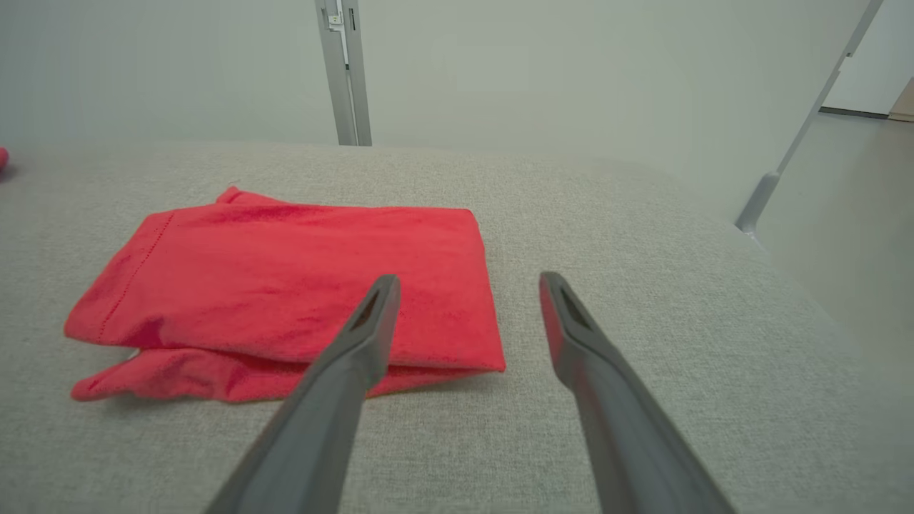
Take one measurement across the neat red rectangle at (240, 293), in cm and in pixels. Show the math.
Physical size ≈ 22.4 cm
Edge pixels: (78, 301), (489, 283)
Size in the image = sqrt((489 - 78)^2 + (301 - 283)^2) = 411 px
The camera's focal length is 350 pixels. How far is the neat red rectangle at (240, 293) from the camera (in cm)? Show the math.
Depth = focal length * physical size / size in the image = 350 * 22.4 / 411 = 19.1 cm
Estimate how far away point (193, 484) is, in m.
0.156
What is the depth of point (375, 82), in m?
0.720
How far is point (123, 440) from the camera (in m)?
0.166
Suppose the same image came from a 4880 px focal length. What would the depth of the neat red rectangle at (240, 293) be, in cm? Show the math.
Depth = focal length * physical size / size in the image = 4880 * 22.4 / 411 = 266.0 cm
